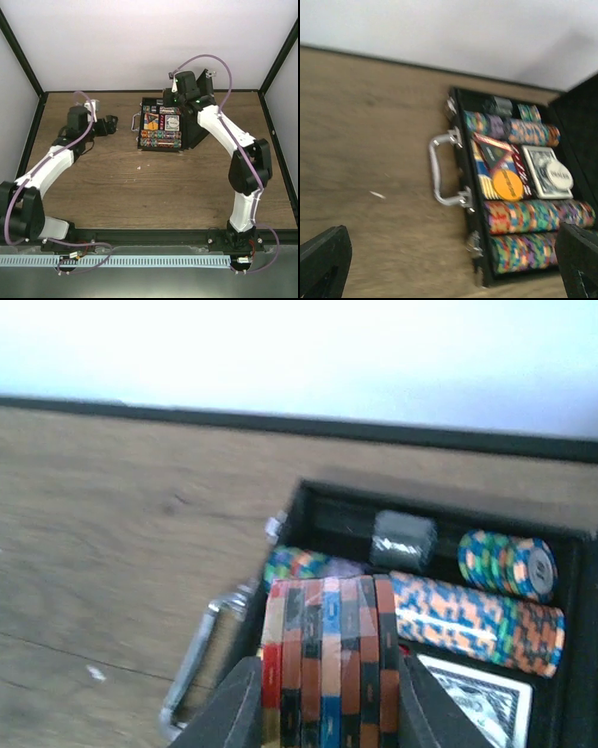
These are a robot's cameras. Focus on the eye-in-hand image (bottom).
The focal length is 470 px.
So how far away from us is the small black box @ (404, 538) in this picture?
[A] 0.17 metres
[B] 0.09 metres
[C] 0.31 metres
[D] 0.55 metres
C
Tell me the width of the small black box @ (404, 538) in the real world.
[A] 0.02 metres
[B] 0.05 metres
B
